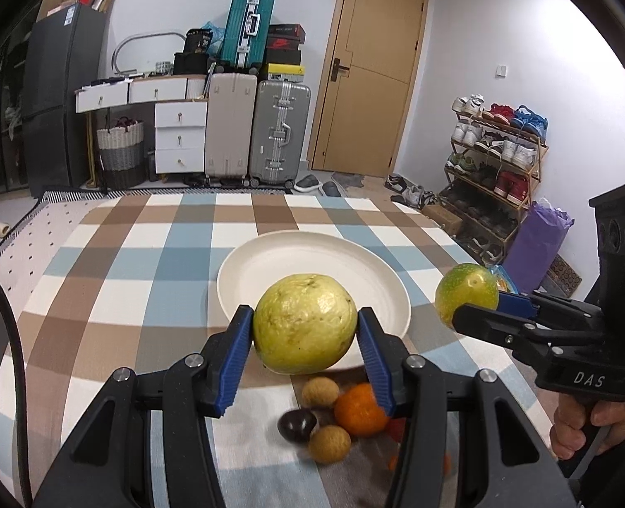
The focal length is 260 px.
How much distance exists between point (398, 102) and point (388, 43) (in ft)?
2.060

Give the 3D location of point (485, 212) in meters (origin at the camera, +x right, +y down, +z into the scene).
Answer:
(1.230, -0.286, 1.487)

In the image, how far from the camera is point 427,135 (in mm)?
2088

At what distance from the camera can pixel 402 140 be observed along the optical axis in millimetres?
2379

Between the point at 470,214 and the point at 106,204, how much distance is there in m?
1.923

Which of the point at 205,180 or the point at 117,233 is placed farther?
the point at 205,180

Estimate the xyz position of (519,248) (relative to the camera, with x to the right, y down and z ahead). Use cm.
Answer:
(128.4, -1.9, 118.7)

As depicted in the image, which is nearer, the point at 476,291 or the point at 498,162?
the point at 476,291

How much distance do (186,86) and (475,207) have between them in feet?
6.977

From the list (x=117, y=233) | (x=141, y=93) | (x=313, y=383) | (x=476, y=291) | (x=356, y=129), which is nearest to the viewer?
(x=476, y=291)

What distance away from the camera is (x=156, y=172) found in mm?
1577

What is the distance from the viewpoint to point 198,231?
1.208 feet

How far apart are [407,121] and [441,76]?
651 mm

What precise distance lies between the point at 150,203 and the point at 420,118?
8.350 ft

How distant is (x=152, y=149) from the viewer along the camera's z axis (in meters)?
1.521

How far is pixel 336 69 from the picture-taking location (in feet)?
5.860

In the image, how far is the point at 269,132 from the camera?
151.5cm

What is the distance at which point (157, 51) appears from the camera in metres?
1.229

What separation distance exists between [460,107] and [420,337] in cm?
192.0

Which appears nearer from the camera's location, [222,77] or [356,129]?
[222,77]

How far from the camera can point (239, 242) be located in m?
0.368

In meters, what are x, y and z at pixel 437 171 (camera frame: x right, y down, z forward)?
(1.147, -0.741, 2.033)

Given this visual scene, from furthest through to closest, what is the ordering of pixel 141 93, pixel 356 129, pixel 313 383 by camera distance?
pixel 356 129 > pixel 141 93 > pixel 313 383
